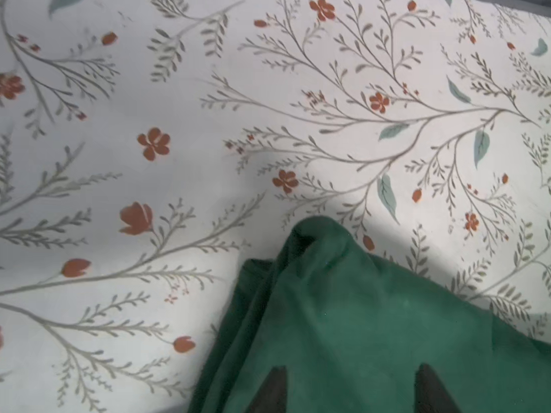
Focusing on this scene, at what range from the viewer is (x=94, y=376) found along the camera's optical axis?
180 mm

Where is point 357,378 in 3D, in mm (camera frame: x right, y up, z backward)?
(43, -82, -170)

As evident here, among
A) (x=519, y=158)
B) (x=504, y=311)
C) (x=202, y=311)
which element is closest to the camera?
(x=202, y=311)

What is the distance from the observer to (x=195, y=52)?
21.9 cm

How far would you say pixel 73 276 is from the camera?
18.7 centimetres

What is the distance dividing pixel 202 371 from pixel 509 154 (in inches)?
10.20

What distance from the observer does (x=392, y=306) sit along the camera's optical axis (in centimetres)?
17.0

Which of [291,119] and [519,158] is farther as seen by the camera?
[519,158]

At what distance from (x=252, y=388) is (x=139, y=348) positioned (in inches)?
2.34

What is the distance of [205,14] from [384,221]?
0.169 m

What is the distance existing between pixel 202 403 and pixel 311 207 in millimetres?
110

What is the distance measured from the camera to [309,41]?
0.233m

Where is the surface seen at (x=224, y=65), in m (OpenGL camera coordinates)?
(-0.029, 0.083, -0.220)

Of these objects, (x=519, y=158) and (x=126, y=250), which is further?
(x=519, y=158)

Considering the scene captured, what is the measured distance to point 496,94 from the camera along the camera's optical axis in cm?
25.1

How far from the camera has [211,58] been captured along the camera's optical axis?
8.65 inches

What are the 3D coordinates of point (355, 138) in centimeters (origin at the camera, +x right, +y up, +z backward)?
(5.6, 4.3, -22.3)

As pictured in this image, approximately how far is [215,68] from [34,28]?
9.0 cm

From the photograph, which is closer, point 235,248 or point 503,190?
point 235,248

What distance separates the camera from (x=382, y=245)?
0.211 m

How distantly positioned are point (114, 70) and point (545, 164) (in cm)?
31.9

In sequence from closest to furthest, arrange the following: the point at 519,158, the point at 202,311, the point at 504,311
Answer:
the point at 202,311
the point at 504,311
the point at 519,158

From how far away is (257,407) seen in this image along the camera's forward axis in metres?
0.081
